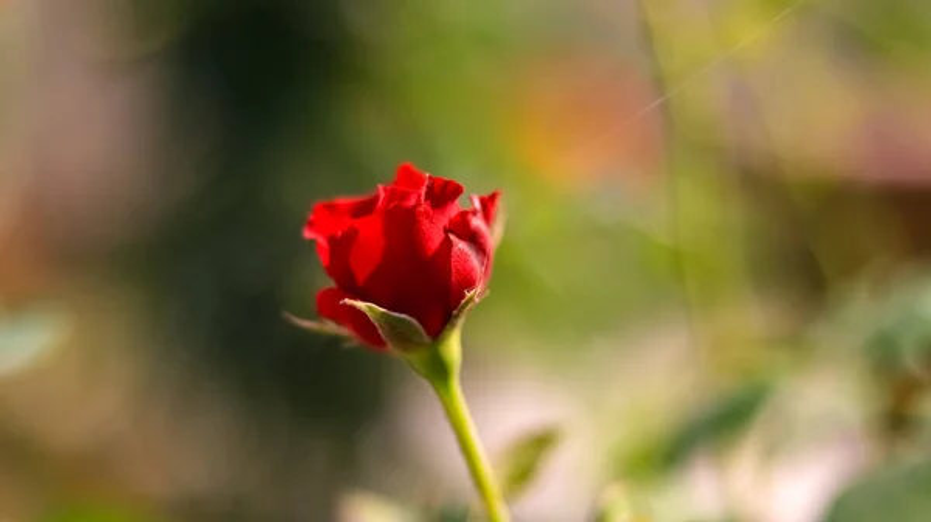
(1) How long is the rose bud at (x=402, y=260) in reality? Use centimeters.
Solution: About 4.2cm
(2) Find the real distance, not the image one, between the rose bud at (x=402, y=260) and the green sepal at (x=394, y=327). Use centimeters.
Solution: About 1.4cm
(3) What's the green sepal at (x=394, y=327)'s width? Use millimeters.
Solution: About 6mm
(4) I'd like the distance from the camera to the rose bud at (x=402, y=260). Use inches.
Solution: About 10.4in
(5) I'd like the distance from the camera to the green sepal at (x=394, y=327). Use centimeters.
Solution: About 27.2cm
